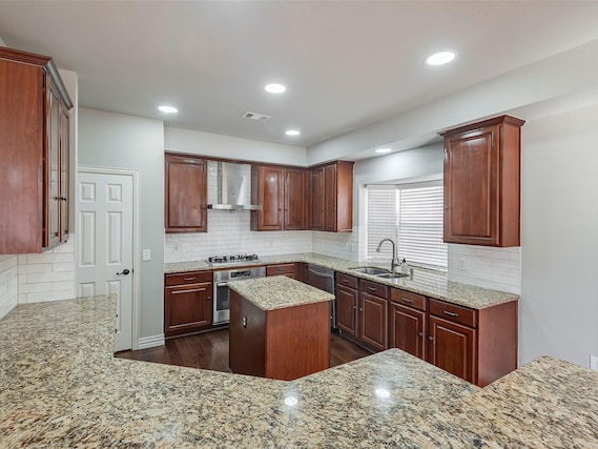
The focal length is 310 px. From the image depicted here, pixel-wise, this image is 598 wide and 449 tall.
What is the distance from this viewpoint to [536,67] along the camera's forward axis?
218 centimetres

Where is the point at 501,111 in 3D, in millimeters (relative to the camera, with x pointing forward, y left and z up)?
(2396, -1534, 850)

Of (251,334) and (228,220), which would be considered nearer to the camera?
(251,334)

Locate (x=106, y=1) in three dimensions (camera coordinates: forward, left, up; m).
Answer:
(1.60, 0.98, 1.13)

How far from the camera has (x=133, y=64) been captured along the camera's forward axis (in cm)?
226

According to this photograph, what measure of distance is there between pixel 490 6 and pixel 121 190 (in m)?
3.51

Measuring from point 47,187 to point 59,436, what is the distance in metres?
1.36

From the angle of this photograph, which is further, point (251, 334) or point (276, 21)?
point (251, 334)

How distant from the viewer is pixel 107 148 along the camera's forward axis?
3.31m

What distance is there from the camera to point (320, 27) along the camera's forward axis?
1.80 metres

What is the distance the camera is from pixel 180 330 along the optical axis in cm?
390

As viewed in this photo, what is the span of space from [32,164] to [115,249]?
1988 mm

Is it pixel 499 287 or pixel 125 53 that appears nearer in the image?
pixel 125 53

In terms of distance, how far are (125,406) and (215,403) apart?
0.30 metres

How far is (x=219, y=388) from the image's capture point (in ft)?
3.70

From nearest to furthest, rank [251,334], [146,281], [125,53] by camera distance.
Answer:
[125,53] → [251,334] → [146,281]

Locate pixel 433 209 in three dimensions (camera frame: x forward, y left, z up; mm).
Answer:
(3785, -1610, 175)

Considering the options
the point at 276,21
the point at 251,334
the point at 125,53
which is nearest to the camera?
the point at 276,21

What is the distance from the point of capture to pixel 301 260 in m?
4.75

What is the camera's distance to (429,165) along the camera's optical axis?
3.57 metres

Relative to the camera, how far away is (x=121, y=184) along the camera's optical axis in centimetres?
342

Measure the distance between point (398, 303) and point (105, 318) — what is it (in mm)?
2550

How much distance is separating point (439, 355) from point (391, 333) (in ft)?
1.86
